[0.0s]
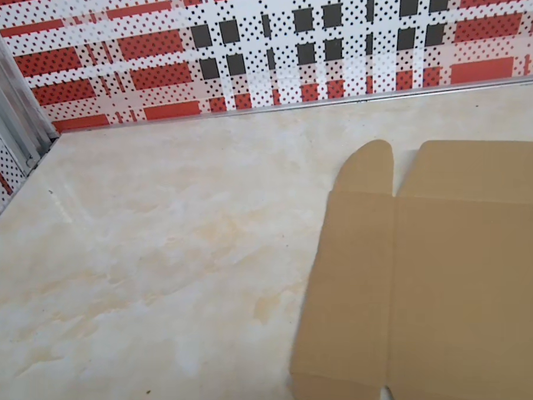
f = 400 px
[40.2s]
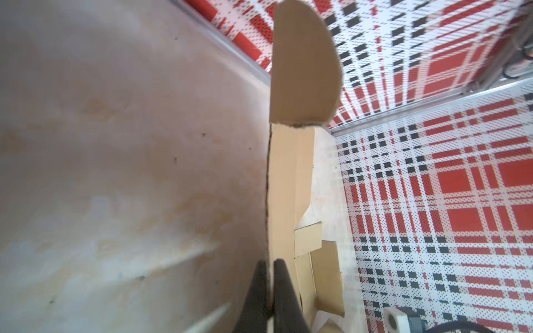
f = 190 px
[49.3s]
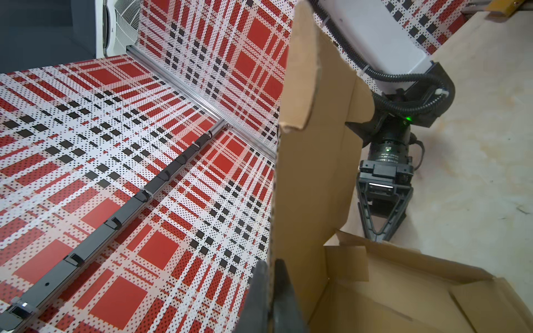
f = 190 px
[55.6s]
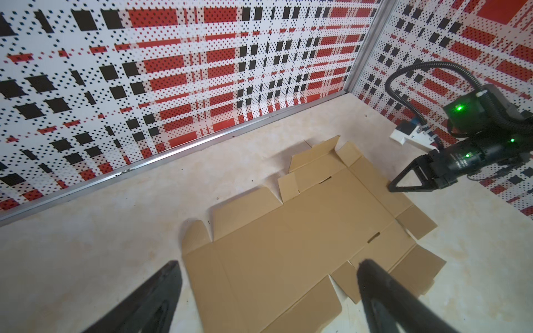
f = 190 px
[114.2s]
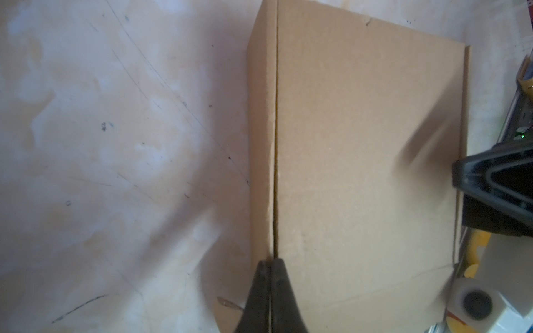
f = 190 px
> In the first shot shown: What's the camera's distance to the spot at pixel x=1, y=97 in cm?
44.5 centimetres
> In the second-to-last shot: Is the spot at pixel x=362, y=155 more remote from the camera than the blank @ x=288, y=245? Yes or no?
Yes
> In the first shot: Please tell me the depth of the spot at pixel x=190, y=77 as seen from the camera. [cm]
46.8 centimetres
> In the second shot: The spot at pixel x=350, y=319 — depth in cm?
52.1 centimetres
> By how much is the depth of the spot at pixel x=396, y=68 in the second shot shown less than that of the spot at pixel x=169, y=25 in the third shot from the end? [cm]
26.0 centimetres
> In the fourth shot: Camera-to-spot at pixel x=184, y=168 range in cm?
41.3 centimetres
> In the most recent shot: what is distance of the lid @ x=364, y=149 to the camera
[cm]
10.7 centimetres
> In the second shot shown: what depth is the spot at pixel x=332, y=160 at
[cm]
67.0 centimetres
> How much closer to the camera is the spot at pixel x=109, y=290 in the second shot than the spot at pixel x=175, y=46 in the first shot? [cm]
31.7 centimetres
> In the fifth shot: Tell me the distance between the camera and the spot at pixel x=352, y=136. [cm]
10.4 centimetres
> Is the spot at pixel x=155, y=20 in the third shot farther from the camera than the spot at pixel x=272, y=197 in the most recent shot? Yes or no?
Yes
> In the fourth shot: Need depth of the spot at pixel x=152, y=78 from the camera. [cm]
34.8 centimetres
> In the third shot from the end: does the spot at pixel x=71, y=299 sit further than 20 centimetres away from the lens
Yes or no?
Yes
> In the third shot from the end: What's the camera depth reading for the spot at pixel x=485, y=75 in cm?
34.7 centimetres
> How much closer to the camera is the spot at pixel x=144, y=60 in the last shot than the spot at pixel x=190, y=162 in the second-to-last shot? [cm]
31.8 centimetres
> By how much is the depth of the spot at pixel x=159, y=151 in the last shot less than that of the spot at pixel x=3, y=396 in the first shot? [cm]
11.8 centimetres
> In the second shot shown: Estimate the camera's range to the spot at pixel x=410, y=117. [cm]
68.7 centimetres
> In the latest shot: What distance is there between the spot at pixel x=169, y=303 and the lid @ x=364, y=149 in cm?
15.0 centimetres
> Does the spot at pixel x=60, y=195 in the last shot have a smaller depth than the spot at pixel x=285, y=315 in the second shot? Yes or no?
No
